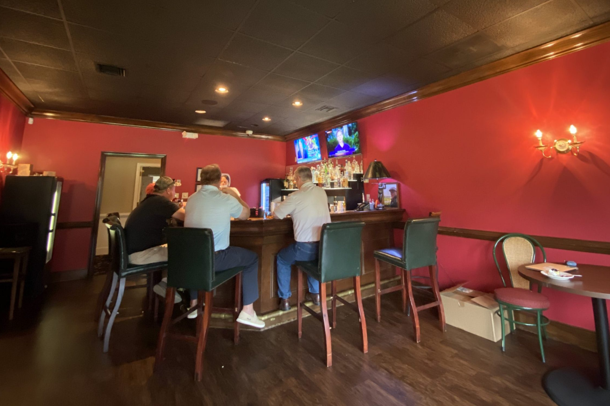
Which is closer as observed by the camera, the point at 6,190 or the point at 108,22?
the point at 108,22

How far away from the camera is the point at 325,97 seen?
3.92 m

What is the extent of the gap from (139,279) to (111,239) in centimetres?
212

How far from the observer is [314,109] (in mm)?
4441

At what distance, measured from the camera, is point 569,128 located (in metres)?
2.46

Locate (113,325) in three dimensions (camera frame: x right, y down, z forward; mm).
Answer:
(-2078, 1338, 2793)

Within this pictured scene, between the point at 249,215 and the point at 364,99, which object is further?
the point at 364,99

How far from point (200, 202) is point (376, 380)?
6.48 ft

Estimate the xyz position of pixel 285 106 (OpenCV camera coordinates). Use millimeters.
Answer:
(-332, -1619, 4305)

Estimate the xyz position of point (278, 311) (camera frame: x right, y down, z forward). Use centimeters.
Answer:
(-28, 118, 278)

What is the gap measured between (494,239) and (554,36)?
2.08 m

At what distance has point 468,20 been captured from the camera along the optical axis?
87.1 inches

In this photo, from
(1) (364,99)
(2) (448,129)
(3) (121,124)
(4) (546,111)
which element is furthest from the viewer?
(3) (121,124)

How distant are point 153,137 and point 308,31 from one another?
13.8 feet

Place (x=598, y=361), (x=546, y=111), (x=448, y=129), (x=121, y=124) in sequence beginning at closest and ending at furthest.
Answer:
(x=598, y=361) < (x=546, y=111) < (x=448, y=129) < (x=121, y=124)

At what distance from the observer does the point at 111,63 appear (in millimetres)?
2881

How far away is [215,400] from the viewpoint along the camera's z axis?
1.74 m

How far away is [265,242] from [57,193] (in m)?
3.82

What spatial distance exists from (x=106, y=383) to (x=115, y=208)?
551cm

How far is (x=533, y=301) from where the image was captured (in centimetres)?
213

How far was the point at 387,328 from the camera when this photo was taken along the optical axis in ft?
8.91

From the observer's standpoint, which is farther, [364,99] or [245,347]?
[364,99]

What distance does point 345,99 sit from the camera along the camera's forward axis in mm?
4008
